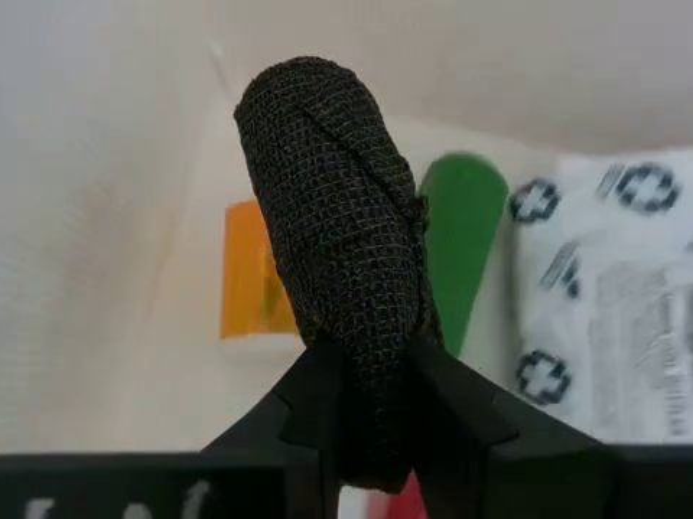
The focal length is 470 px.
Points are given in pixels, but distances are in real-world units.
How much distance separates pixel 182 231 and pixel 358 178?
0.495 ft

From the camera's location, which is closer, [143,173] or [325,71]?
[325,71]

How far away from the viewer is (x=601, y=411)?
7.24 inches

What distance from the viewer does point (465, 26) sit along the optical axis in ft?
0.62

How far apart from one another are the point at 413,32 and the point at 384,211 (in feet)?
0.42

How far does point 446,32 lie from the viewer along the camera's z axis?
195 mm

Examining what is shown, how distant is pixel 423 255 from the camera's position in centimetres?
11.0

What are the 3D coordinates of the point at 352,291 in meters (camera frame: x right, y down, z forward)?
(0.001, 0.007, 0.096)

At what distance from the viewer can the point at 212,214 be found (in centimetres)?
23.3

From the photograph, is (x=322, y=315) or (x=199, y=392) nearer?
(x=322, y=315)

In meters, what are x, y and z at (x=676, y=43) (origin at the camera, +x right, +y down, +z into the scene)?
(0.124, -0.081, 0.182)

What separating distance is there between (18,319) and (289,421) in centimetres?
19.1

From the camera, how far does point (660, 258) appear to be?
0.20m

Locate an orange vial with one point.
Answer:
(247, 274)

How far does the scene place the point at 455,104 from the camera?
0.23 metres

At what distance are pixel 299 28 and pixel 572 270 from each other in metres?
0.16

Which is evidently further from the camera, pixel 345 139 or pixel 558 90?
pixel 558 90

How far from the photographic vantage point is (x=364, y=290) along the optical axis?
9.6 cm
